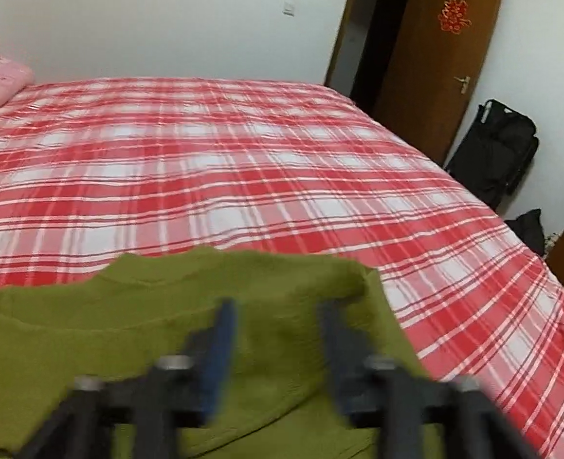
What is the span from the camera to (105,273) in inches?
10.46

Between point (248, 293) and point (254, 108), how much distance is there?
671mm

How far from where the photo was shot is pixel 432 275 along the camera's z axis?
388 millimetres

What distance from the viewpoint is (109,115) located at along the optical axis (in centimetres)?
58.8

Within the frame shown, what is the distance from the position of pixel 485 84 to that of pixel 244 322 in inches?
97.47

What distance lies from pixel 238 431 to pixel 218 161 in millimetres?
425

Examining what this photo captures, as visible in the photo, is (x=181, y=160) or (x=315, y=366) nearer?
(x=315, y=366)

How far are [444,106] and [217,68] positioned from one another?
5.827 feet

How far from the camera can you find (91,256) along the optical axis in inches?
11.08

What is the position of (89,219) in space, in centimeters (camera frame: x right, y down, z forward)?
(-24.4, -1.2, 32.0)

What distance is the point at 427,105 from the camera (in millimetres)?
2164

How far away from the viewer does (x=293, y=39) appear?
73.00 inches

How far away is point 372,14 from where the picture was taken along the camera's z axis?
321.6 cm

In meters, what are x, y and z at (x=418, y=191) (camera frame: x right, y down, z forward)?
(0.303, -0.084, 0.606)

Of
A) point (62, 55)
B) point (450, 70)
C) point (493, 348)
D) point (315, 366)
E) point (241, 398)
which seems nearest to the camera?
point (241, 398)

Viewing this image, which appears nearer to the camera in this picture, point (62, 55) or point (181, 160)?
point (181, 160)

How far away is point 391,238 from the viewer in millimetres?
434

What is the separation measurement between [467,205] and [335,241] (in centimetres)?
44.9

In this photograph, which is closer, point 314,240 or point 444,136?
point 314,240

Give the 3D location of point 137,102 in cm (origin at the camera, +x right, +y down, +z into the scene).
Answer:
(-39.6, -35.1, 69.5)

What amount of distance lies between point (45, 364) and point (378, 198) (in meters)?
0.545

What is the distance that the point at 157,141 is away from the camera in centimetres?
52.3

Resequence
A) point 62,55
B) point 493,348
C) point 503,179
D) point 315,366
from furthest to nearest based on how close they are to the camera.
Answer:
point 503,179 > point 62,55 > point 493,348 > point 315,366
